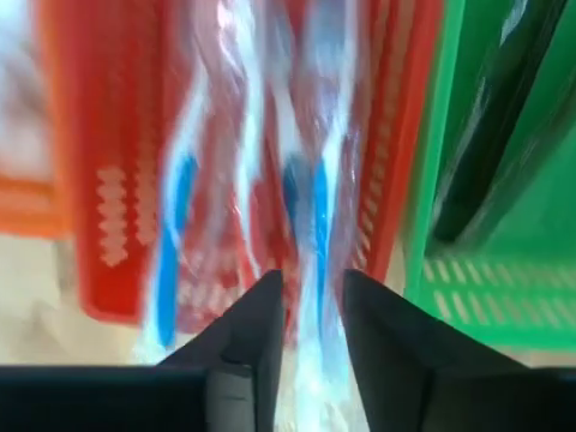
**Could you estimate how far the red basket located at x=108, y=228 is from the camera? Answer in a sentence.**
The red basket located at x=108, y=228 has a depth from the camera of 5.9 inches.

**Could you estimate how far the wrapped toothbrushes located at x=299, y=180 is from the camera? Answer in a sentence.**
The wrapped toothbrushes located at x=299, y=180 has a depth from the camera of 5.5 inches.

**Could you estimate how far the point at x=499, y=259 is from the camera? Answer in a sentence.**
The point at x=499, y=259 has a depth from the camera of 7.2 inches.

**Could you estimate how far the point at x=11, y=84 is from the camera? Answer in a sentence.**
The point at x=11, y=84 has a depth from the camera of 5.0 inches.

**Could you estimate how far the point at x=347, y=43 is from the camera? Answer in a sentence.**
The point at x=347, y=43 has a depth from the camera of 5.4 inches.

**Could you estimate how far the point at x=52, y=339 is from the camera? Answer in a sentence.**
The point at x=52, y=339 has a depth from the camera of 8.8 inches.

